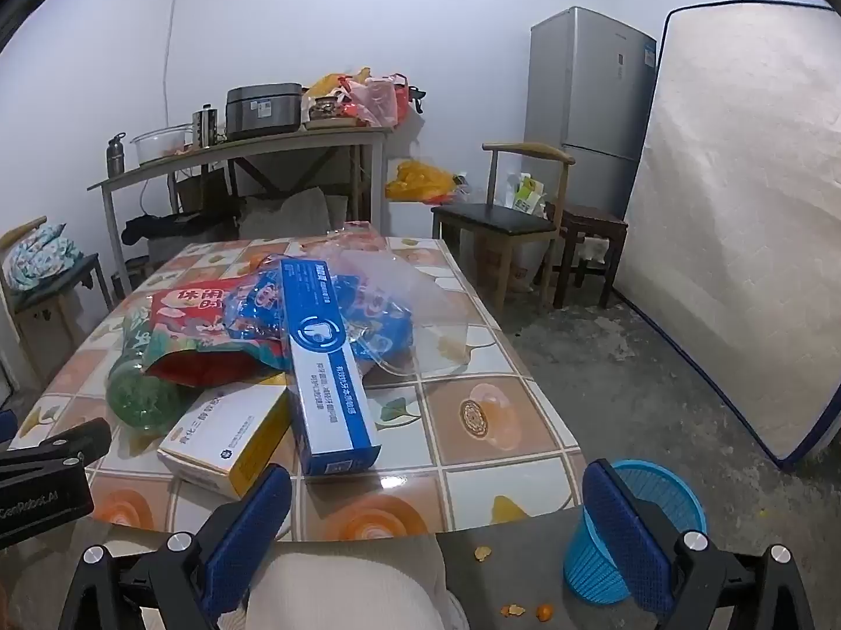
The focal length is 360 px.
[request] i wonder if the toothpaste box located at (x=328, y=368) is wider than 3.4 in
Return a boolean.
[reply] false
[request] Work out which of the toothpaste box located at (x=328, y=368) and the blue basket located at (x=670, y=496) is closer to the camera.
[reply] the toothpaste box
